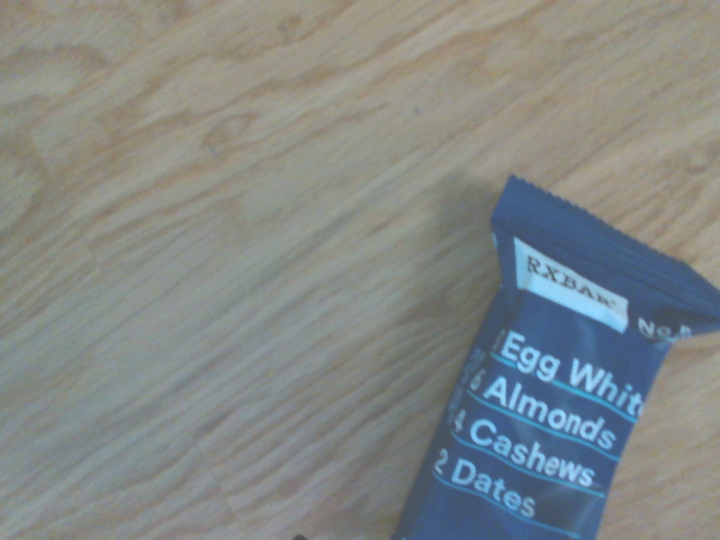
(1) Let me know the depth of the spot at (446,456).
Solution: 17.4 centimetres from the camera.
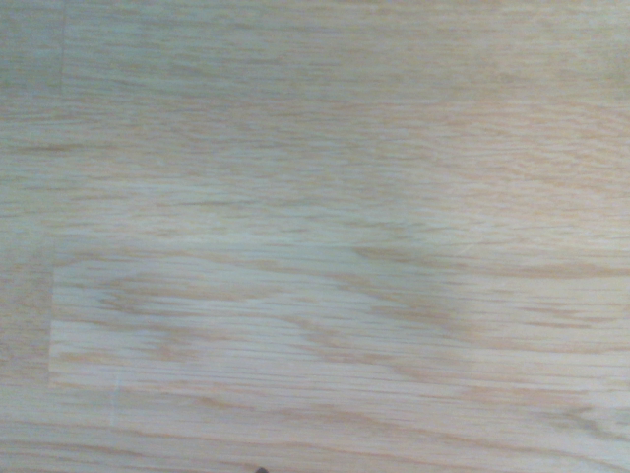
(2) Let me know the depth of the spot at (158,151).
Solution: 21.2 centimetres from the camera.
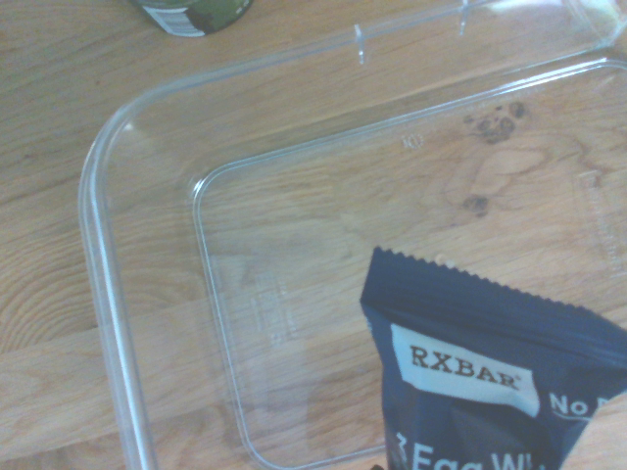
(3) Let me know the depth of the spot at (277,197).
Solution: 30.0 centimetres from the camera.
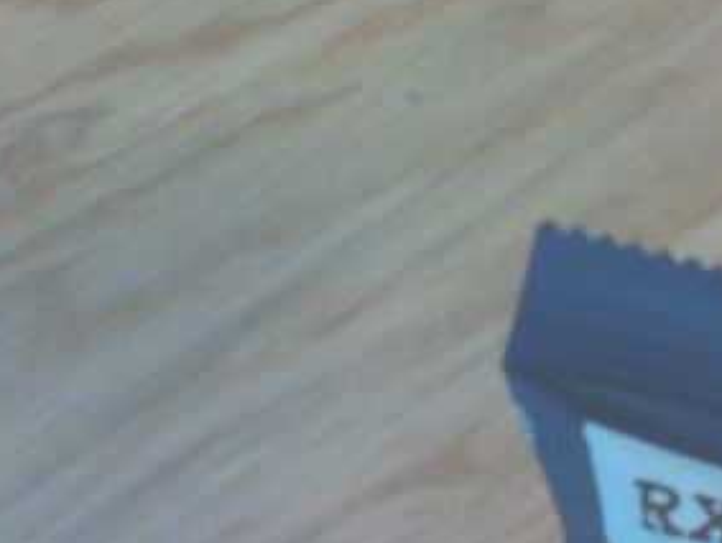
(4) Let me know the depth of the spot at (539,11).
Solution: 20.9 centimetres from the camera.
